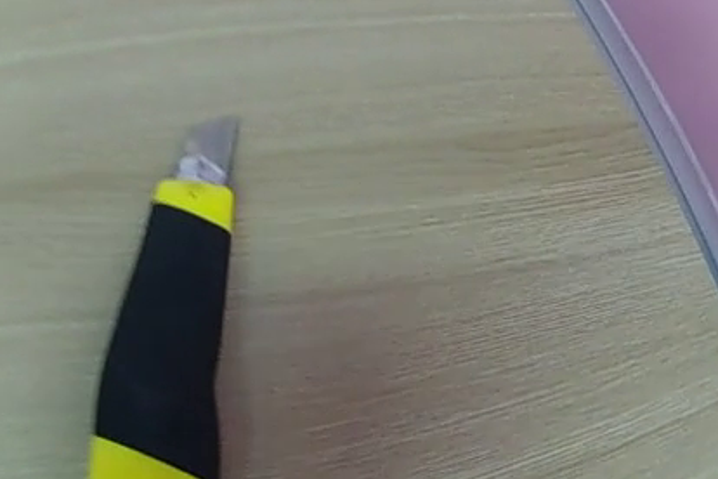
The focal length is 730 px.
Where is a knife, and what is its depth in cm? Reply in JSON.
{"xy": [153, 457], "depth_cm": 19.7}
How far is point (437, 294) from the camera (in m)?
0.27
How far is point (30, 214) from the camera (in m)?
0.26
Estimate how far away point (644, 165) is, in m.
0.32
